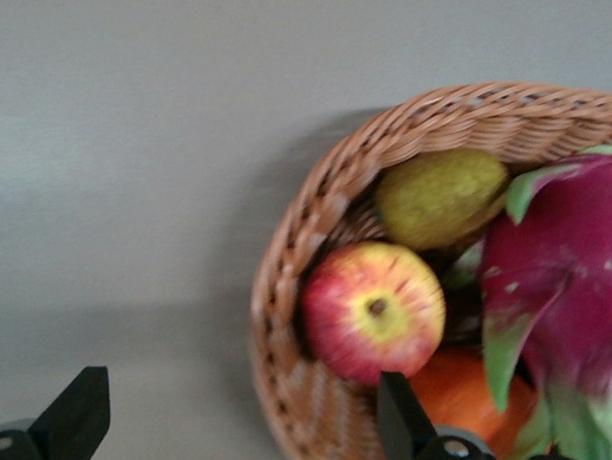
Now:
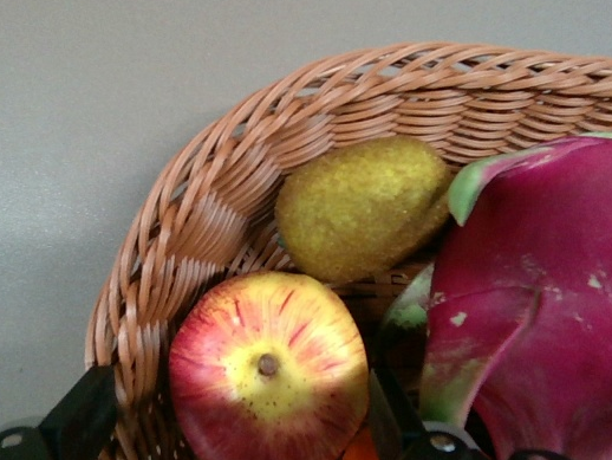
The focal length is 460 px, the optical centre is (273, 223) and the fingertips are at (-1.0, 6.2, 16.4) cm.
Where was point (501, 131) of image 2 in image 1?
[544, 143]
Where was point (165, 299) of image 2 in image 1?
[303, 259]
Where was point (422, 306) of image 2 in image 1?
[470, 273]
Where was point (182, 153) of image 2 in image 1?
[324, 161]
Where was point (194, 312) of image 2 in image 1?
[324, 269]
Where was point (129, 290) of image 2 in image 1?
[285, 254]
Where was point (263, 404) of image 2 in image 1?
[375, 331]
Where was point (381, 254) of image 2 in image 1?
[455, 232]
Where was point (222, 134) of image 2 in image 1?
[353, 148]
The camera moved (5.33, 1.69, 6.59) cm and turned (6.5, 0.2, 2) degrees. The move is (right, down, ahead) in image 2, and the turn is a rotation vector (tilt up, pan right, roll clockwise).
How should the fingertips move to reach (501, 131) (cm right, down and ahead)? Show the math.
Same point in image 1: (544, 143)
Lens distortion: small
Corrected for the turn = (544, 143) rotated by (-6.5, -0.2, -2) degrees = (536, 187)
Parallax in y = 187 - 131 = 56 px
Pixels from centre = 187 - 223 = -36 px
Depth = (focal length · move down - pixels from centre · move ahead) / parallax = (460 · 1.69 - (-36) · 6.59) / 56 = (777.4 - (-237.24)) / 56 = 1014.64 / 56 = 18.1 cm
Right of the camera = (x - centre x) · depth / focal length = (501 - 273) · 18.1 / 460 = 9.0 cm
Down from the camera = (y - centre y) · depth / focal length = (131 - 223) · 18.1 / 460 = -3.6 cm
Offset = (right, down, depth) - fingertips = (9.0, -3.6, 18.1) - (-1.0, 6.2, 16.4) = (10.0, -9.8, 1.7) cm
Between the fingers? no
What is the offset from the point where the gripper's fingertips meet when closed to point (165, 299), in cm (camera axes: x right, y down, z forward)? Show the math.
Same point in image 1: (303, 259)
Lens distortion: small
Corrected for the turn = (303, 259) rotated by (-6.5, -0.2, -2) degrees = (304, 311)
Parallax in x = 304 - 165 = 139 px
Pixels from centre = 304 - 273 = 31 px
Depth = (focal length · move right - pixels from centre · move ahead) / parallax = (460 · 5.33 - 31 · 6.59) / 139 = (2451.8 - 204.29) / 139 = 2247.51 / 139 = 16.2 cm
Right of the camera = (x - centre x) · depth / focal length = (165 - 273) · 16.2 / 460 = -3.8 cm
Down from the camera = (y - centre y) · depth / focal length = (299 - 223) · 16.2 / 460 = 2.7 cm
Offset = (right, down, depth) - fingertips = (-3.8, 2.7, 16.2) - (-1.0, 6.2, 16.4) = (-2.8, -3.5, -0.2) cm
Between the fingers? no
